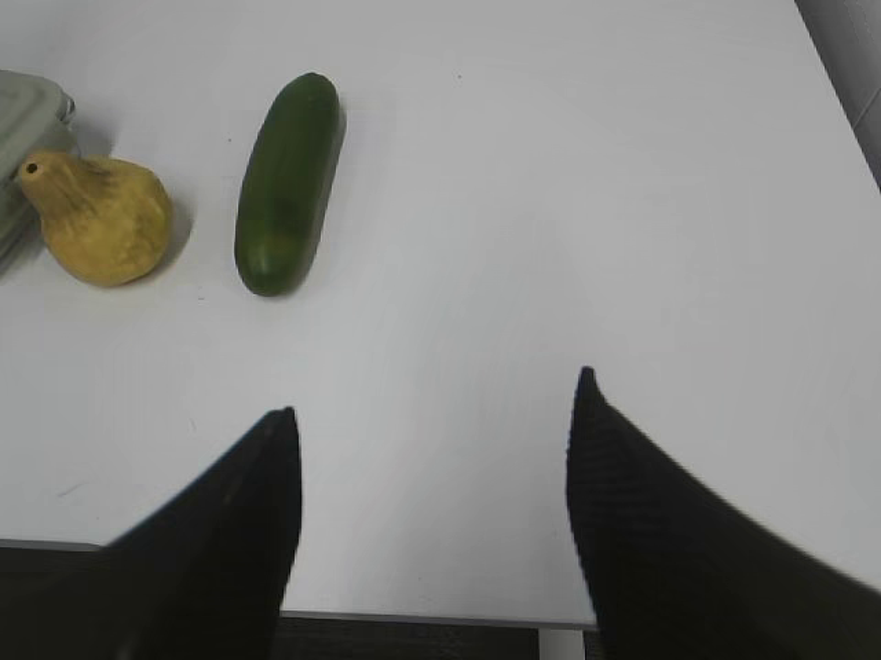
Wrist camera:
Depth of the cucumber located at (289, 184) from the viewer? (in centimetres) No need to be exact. 40 centimetres
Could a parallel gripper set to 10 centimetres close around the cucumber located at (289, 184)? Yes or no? Yes
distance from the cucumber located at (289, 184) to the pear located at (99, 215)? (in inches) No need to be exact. 4 inches
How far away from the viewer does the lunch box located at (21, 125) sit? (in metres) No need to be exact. 0.39 metres
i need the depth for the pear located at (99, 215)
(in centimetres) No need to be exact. 36 centimetres
